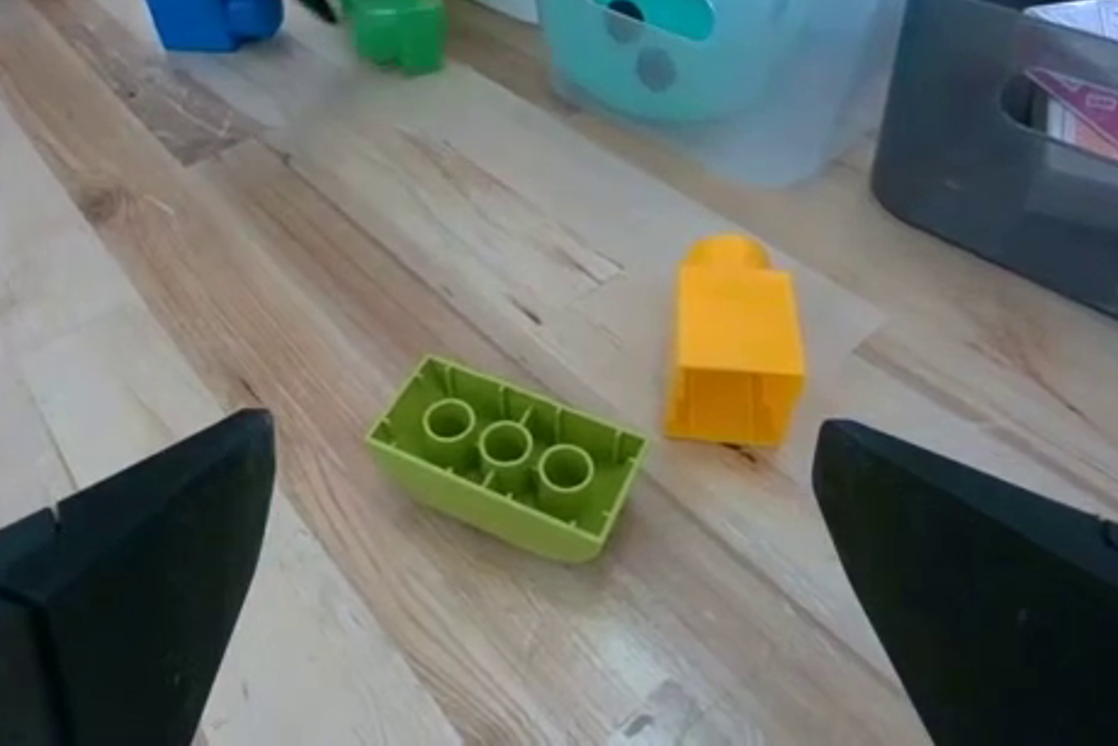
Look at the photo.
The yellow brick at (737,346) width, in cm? around 3.2 centimeters
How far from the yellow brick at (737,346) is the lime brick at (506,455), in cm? around 6.5 centimeters
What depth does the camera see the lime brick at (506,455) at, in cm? around 20.1 centimeters
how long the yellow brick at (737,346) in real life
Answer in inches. around 2.4 inches
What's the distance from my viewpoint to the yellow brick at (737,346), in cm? around 20.0 centimeters
